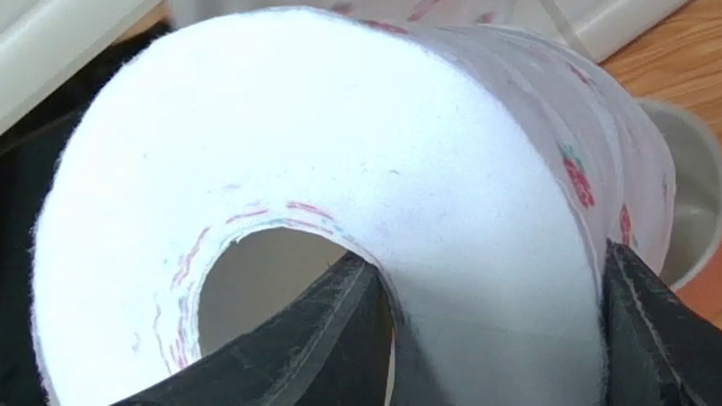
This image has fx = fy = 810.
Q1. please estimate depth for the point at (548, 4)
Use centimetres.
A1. 42.0 cm

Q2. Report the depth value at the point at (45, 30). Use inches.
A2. 11.9 in

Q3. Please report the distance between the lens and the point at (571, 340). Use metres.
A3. 0.120 m

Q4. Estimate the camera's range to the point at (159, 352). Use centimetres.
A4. 14.8 cm

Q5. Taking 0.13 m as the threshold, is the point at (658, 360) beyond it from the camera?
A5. no

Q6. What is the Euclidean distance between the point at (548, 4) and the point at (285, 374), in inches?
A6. 14.5 in

